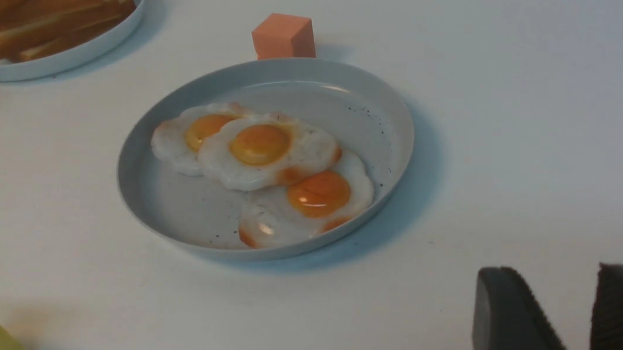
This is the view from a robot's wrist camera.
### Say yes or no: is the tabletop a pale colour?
Yes, the tabletop is a pale colour.

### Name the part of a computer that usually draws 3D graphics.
the graphics card (GPU)

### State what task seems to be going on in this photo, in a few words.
sorting or serving food on plates

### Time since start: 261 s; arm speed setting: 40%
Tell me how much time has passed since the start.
261 seconds have passed since the start.

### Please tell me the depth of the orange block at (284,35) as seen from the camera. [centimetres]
39.9 centimetres

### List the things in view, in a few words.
two plates, three fried eggs, brown food strips, orange block, black gripper fingers, yellow object

